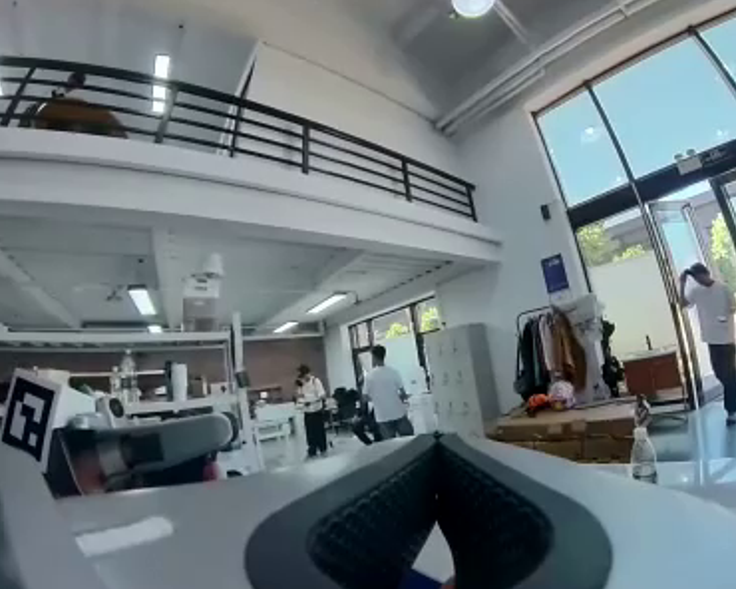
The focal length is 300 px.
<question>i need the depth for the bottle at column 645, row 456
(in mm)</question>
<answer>469 mm</answer>
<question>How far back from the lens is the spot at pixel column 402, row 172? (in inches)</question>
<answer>137.5 in</answer>
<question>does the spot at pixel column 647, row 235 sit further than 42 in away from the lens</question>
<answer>Yes</answer>
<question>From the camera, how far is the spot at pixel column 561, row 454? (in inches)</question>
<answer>75.8 in</answer>
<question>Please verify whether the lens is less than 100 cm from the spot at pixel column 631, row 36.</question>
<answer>No</answer>
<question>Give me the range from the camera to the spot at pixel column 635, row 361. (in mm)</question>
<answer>2240 mm</answer>
